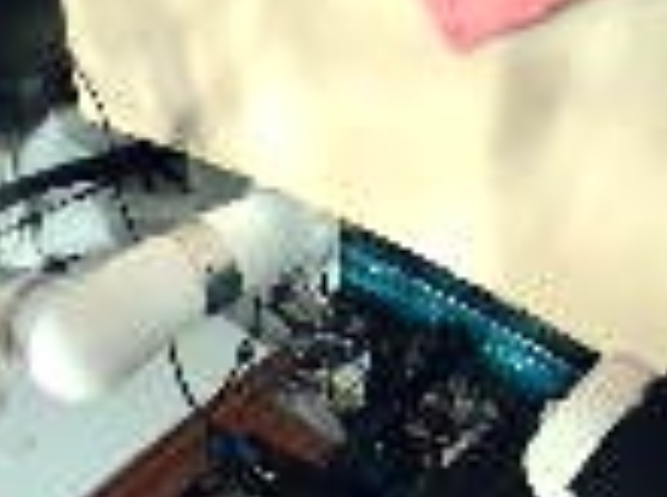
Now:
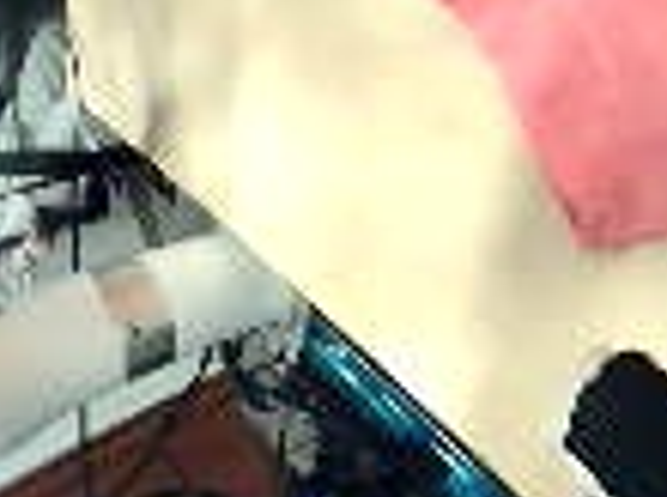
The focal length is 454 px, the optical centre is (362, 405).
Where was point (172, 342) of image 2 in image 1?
[240, 277]
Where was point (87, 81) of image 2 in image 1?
[95, 89]
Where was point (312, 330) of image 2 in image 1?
[345, 262]
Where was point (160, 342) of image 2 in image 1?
[231, 277]
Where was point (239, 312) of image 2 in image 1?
[285, 253]
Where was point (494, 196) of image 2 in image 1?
[467, 93]
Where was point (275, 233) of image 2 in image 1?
[305, 174]
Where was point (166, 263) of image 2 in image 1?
[220, 218]
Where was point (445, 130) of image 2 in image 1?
[423, 58]
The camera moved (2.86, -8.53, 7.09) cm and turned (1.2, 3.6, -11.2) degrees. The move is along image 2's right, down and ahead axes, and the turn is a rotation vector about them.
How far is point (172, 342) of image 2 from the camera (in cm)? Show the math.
Match in image 1: (240, 277)
Lens distortion: too large to triangulate
Estimated depth ~ 34.2 cm
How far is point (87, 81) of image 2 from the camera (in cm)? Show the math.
Match in image 1: (95, 89)
Lens distortion: too large to triangulate
Estimated depth ~ 43.2 cm
